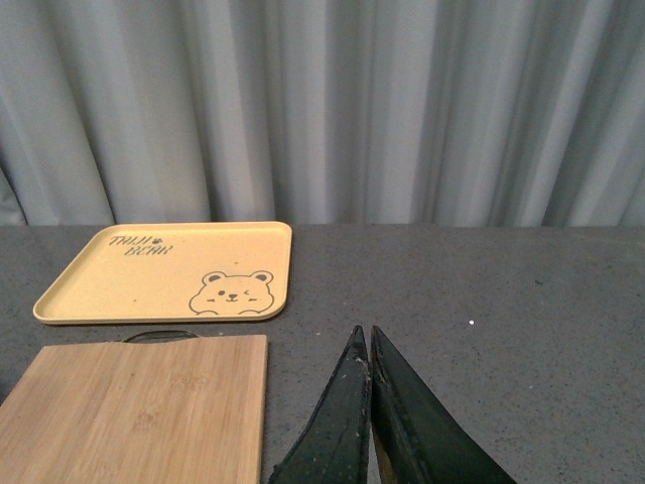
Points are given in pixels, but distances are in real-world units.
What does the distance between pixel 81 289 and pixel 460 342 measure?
0.492m

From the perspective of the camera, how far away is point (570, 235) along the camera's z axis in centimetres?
65.2

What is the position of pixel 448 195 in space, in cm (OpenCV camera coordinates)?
(21.4, -8.8, 68.3)

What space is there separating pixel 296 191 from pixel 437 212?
25.0cm

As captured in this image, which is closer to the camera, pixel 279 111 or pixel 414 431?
pixel 414 431

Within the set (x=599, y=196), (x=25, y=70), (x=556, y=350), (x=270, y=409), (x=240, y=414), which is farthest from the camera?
(x=599, y=196)

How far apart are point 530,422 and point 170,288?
0.442 metres

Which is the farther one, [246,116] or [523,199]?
[523,199]

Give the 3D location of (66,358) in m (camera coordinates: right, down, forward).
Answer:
(-0.270, 0.117, 0.418)

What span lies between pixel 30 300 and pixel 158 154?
0.868 feet

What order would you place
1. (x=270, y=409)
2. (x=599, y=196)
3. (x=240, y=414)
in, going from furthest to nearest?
(x=599, y=196), (x=270, y=409), (x=240, y=414)

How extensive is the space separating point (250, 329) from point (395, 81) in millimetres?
402

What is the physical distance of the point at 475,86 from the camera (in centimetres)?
58.8

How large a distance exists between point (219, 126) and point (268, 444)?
44.9 centimetres

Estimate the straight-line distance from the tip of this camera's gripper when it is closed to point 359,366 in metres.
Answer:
0.019

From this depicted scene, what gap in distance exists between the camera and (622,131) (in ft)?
1.924

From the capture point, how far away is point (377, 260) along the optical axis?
596 mm

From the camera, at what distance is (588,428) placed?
1.170 feet

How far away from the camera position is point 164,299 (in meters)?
0.518

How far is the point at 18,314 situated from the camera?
19.77 inches

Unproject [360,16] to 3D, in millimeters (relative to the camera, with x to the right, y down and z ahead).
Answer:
(52, -319, 552)

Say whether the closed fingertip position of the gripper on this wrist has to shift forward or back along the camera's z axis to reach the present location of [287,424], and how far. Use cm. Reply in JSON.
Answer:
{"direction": "forward", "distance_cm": 26.3}

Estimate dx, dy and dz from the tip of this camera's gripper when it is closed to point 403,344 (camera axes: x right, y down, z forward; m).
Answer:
(0.082, 0.086, 0.347)

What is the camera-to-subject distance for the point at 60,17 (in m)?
0.533

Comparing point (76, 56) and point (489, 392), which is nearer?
point (489, 392)

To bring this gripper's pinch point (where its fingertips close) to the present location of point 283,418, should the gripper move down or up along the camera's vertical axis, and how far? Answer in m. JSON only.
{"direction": "down", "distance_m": 0.135}

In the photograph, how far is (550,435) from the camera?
1.153 ft
